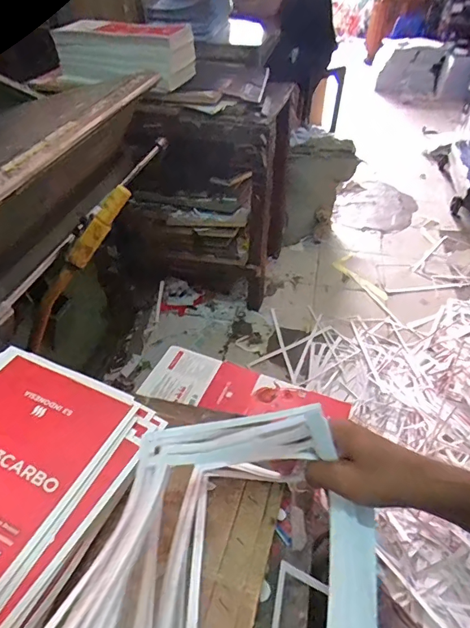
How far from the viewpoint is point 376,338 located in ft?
5.44

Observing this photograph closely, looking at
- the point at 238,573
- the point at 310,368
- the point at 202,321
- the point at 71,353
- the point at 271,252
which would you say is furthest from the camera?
the point at 271,252

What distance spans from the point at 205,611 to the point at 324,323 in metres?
1.44

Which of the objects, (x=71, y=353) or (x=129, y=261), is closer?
(x=71, y=353)

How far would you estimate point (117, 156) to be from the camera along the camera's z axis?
4.096 feet

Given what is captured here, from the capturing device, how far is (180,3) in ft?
5.75

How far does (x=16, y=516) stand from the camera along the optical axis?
0.35 m

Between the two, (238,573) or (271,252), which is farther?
(271,252)

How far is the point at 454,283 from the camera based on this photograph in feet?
6.28

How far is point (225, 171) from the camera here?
1525 millimetres

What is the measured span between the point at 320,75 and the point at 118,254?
1.60m

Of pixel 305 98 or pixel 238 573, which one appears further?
pixel 305 98

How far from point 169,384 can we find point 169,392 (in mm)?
18

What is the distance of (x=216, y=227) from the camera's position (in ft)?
5.10

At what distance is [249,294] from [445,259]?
95.7cm

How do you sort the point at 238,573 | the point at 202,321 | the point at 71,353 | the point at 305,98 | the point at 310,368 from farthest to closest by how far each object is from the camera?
the point at 305,98 > the point at 202,321 > the point at 310,368 > the point at 71,353 > the point at 238,573

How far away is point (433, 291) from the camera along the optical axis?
187.8 cm

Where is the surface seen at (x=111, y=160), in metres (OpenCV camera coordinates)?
(-0.340, -0.420, 1.205)

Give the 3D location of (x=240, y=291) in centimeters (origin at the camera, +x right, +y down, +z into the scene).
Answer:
(2.2, -9.3, 183.5)

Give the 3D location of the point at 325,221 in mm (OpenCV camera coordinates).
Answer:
(449, -460, 2191)

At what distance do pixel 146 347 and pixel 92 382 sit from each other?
3.808 ft

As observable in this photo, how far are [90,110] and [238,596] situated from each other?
911mm

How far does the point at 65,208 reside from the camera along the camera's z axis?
1082mm
